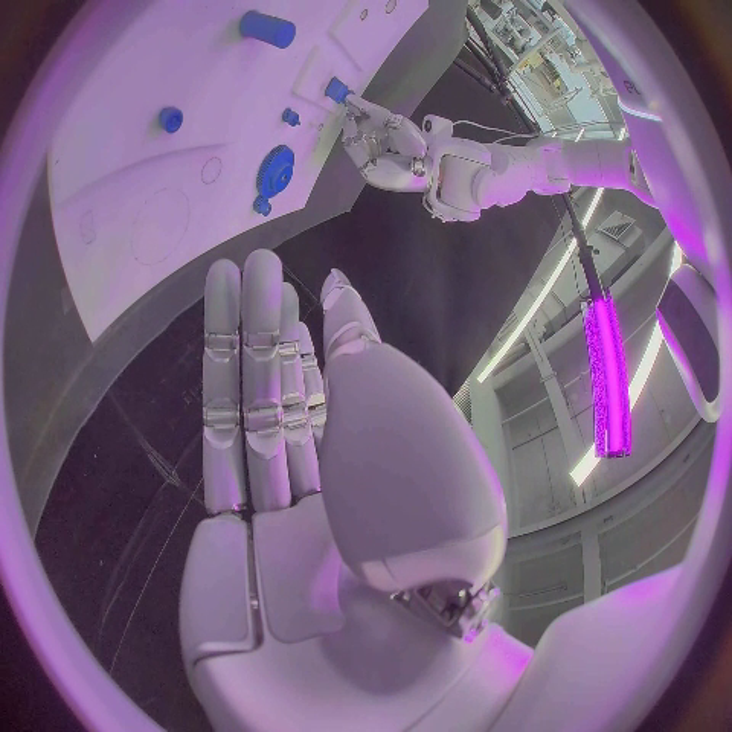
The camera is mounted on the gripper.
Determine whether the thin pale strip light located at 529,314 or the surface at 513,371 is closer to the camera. the thin pale strip light located at 529,314
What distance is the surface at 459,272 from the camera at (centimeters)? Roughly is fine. 103 centimeters
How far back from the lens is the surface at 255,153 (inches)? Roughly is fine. 6 inches
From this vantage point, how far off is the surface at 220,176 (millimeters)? 140 millimeters
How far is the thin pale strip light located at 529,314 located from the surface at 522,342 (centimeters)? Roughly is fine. 55 centimeters
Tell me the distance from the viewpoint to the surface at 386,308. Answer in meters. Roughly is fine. 1.15 meters
